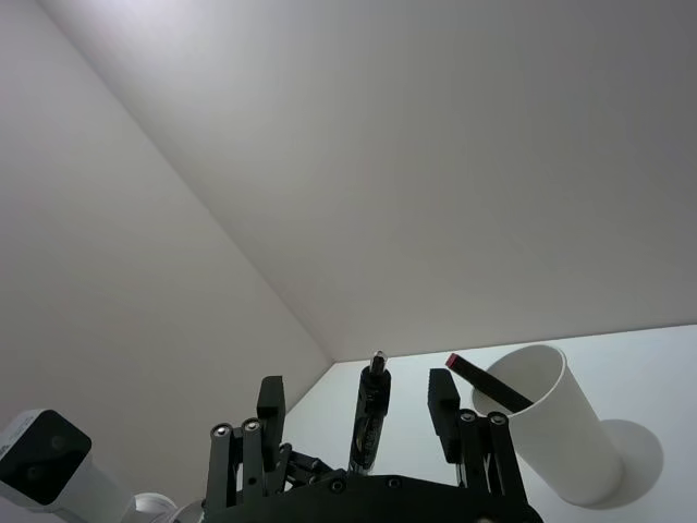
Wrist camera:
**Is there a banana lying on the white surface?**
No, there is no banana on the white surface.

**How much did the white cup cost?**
I can't tell the cup's price from the photo.

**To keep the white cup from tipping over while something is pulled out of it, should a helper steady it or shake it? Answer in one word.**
Steady

**Out of pixel (382, 218) and the red-capped stick at (482, 382), which one is the farther away?**
pixel (382, 218)

